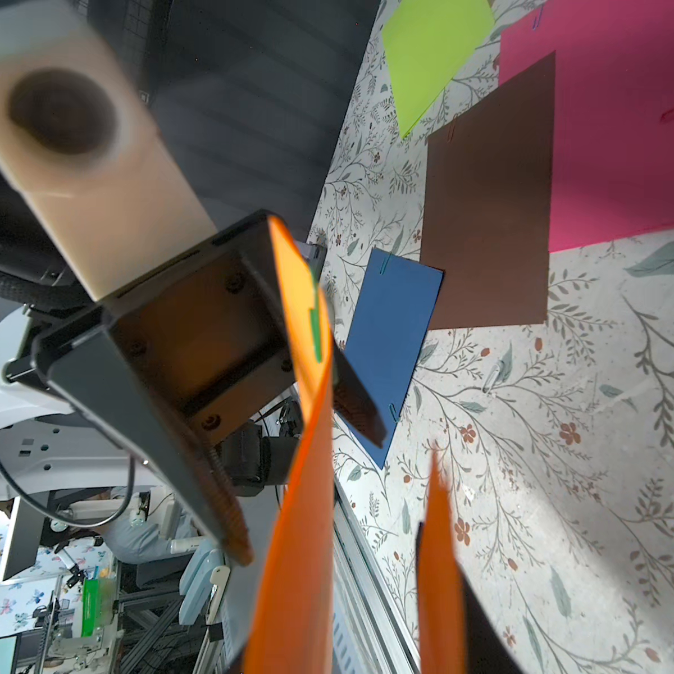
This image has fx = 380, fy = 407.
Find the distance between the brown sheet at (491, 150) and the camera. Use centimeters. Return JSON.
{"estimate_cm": 34.8}
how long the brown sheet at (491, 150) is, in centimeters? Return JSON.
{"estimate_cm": 20.9}
